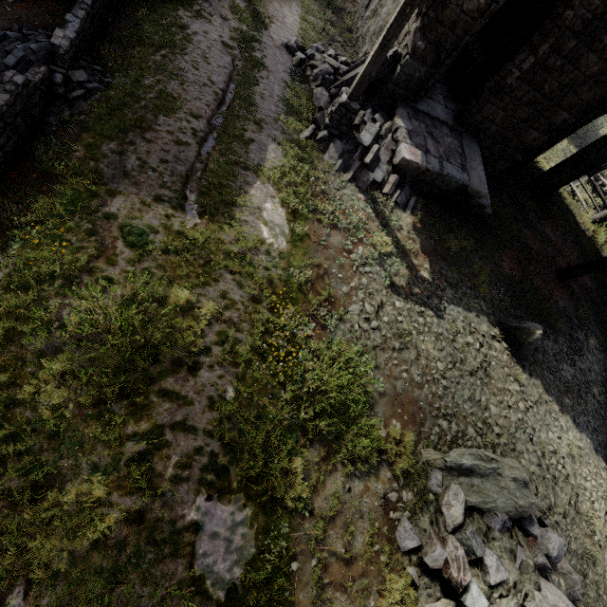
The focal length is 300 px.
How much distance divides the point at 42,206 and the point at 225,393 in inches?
163

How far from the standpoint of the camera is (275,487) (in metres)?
4.71

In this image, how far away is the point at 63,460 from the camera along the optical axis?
148 inches

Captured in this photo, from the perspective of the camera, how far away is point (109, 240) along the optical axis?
16.5 feet

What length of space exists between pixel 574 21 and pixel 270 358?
10758 mm

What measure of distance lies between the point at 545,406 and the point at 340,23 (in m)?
15.4

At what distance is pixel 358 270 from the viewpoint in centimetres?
735

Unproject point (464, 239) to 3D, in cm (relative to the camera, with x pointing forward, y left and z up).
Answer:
(1001, -530, 211)

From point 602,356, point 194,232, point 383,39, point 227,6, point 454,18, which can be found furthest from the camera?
point 602,356

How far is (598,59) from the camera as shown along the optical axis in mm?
8109

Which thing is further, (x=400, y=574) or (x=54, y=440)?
(x=400, y=574)

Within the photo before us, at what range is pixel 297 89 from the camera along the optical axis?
895 cm

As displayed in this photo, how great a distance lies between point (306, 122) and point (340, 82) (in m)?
2.02

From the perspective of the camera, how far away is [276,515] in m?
4.57

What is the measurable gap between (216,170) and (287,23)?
7.28m

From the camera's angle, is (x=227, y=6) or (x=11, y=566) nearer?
(x=11, y=566)

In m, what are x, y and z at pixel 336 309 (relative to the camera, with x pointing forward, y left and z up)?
(6.61, -0.71, -0.13)

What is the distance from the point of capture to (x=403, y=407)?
6348 millimetres

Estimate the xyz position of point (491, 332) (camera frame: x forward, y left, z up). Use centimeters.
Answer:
(863, -536, -82)

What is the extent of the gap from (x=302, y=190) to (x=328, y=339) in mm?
3749

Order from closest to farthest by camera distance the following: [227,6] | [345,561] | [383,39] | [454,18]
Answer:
[345,561] → [383,39] → [454,18] → [227,6]

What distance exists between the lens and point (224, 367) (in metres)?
5.03

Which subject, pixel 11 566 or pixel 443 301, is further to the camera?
pixel 443 301
